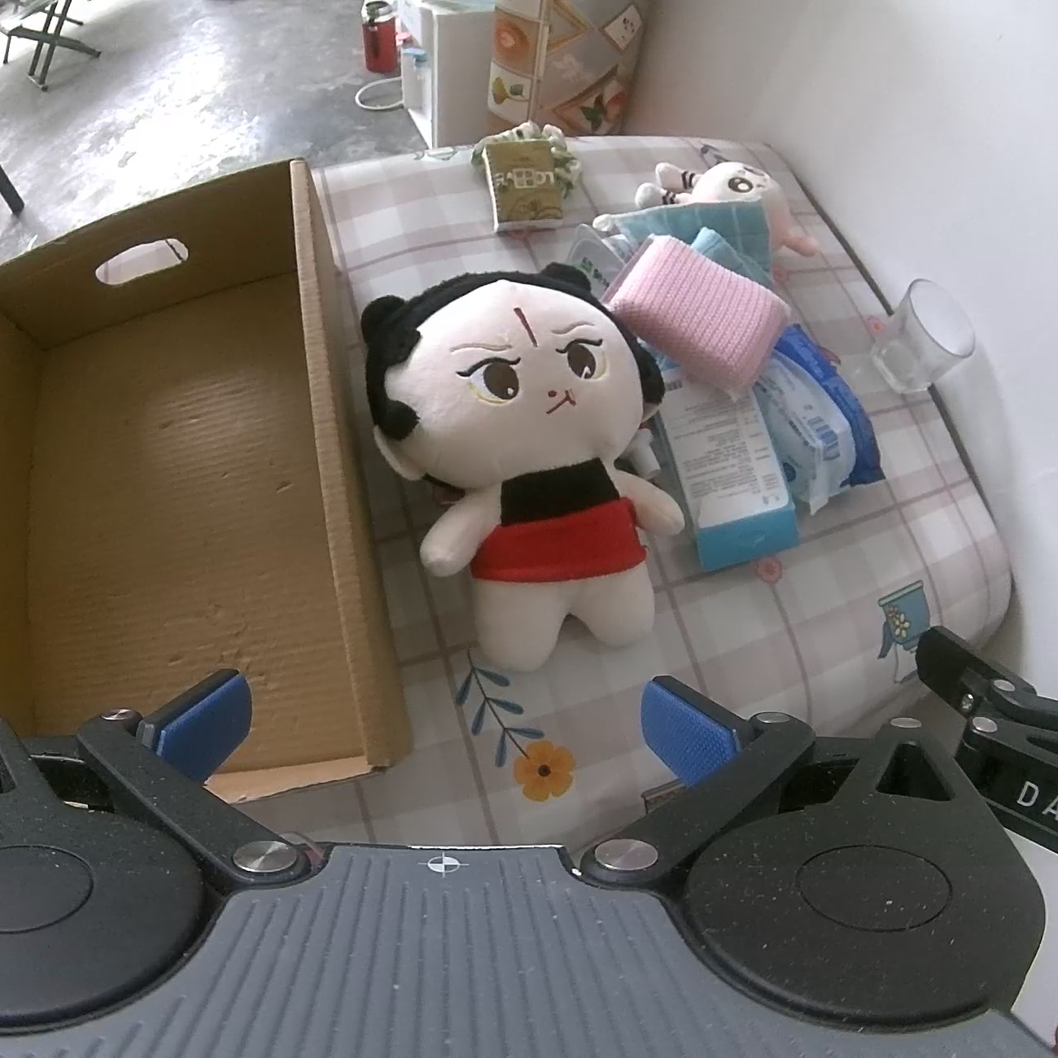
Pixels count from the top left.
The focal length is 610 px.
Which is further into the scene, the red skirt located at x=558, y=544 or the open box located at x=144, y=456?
the open box

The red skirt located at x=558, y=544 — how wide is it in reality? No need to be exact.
3cm

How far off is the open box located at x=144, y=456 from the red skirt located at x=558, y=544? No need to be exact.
30cm

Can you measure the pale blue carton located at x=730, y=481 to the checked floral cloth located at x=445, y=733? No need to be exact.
23cm

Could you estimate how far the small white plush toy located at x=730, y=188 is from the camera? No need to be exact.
39cm

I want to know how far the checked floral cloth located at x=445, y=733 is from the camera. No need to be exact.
34cm

